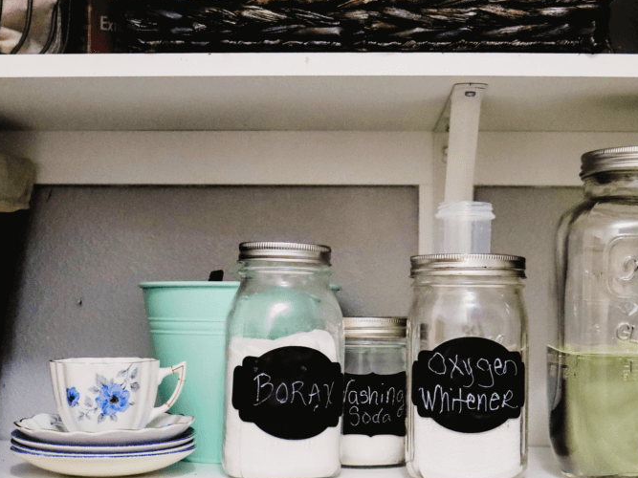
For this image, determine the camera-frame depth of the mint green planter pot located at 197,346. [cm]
Approx. 73.2 centimeters.
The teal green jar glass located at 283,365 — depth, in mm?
Approx. 666 millimeters.
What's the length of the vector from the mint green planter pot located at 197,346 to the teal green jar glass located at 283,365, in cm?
Approx. 10.5 centimeters.
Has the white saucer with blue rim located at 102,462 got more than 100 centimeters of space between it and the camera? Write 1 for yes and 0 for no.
0
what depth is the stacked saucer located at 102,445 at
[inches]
Approx. 26.2 inches.
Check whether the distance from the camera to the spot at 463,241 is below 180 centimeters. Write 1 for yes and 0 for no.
1
